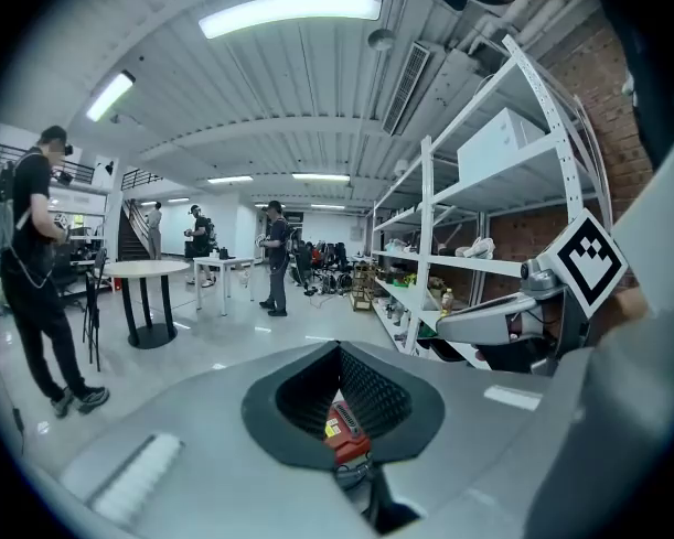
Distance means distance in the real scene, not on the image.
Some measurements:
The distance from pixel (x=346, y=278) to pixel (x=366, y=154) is 2.7 metres.
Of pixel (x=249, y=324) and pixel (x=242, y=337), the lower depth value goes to pixel (x=242, y=337).
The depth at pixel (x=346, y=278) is 3.9 metres.
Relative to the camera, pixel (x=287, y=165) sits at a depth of 3.4 metres.
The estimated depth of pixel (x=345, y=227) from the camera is 5.0 metres.
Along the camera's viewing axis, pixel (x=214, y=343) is 1.4 metres out.
